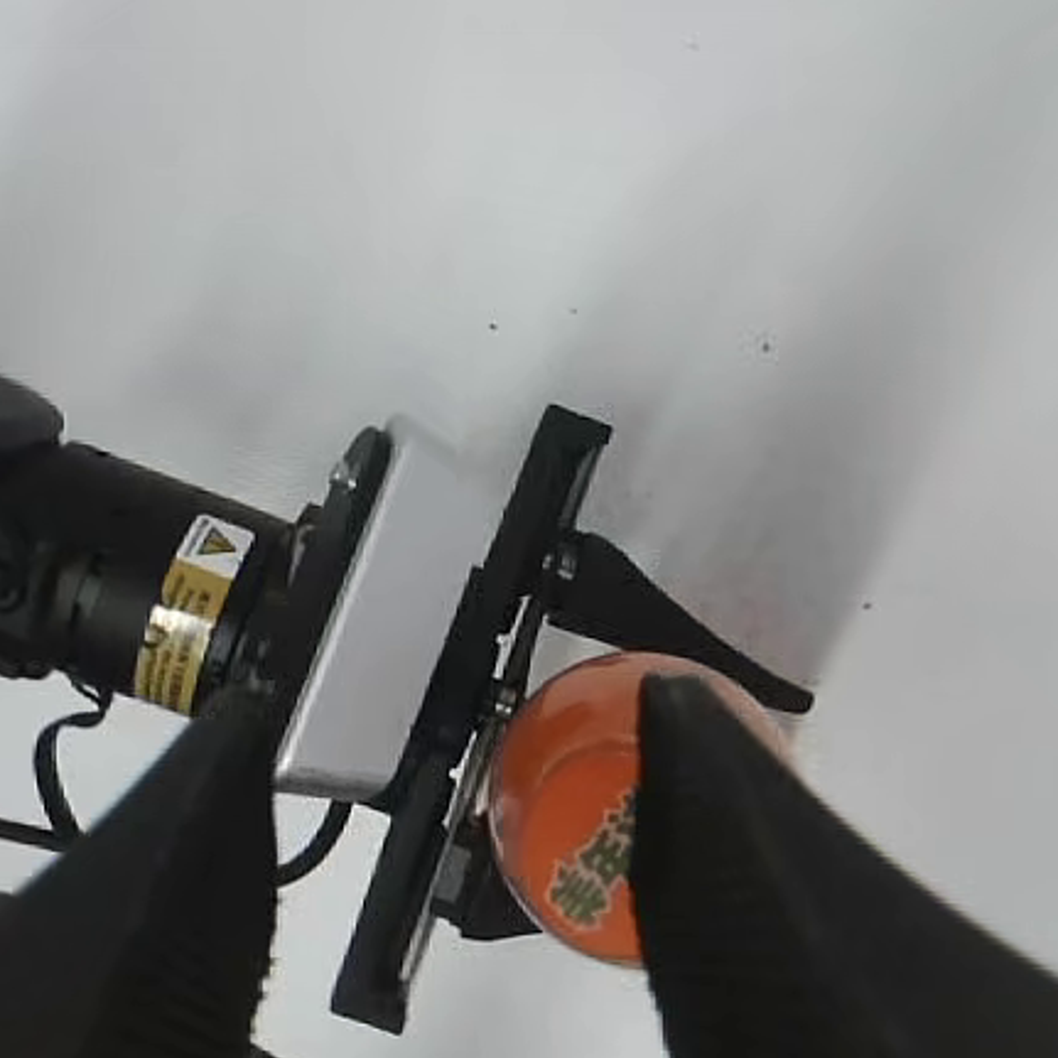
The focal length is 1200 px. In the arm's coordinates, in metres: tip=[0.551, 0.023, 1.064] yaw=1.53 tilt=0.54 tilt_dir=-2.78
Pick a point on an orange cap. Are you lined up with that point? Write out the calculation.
Orange cap: at (565, 776)
Where the gripper would land: (570, 693)
Gap right in the image ≈ 0.002 m
Gap up in the image ≈ -0.010 m
Image right, in the arm's axes = (cos(yaw), sin(yaw)) = (cos(1.53), sin(1.53)) = (0.041, 0.999)
Image up, in the arm's axes = (-sin(yaw), cos(yaw)) = (-0.999, 0.041)
Move = gap right × image right + gap up × image up = 0.002 × (0.041, 0.999) + (-0.010) × (-0.999, 0.041) = (0.010, 0.002) m
Target = tip + move = (0.551, 0.023) + (0.010, 0.002) = (0.561, 0.025) m
Length of the move = √(0.010² + 0.002²) = 0.010 m
Lined up (within 0.02 m)? 0.010 < 0.02, so yes
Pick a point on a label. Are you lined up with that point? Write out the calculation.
Label: at (214, 548)
Where the gripper would land: (570, 693)
Gap right in the image ≈ -0.090 m
Gap up in the image ≈ 0.029 m
Image right, in the arm's axes = (cos(yaw), sin(yaw)) = (cos(1.53), sin(1.53)) = (0.041, 0.999)
Image up, in the arm's axes = (-sin(yaw), cos(yaw)) = (-0.999, 0.041)
Move = gap right × image right + gap up × image up = -0.090 × (0.041, 0.999) + 0.029 × (-0.999, 0.041) = (-0.033, -0.089) m
Target = tip + move = (0.551, 0.023) + (-0.033, -0.089) = (0.518, -0.066) m
Length of the move = √((-0.033)² + (-0.089)²) = 0.095 m
Lined up (within 0.02 m)? 0.095 ≥ 0.02, so no
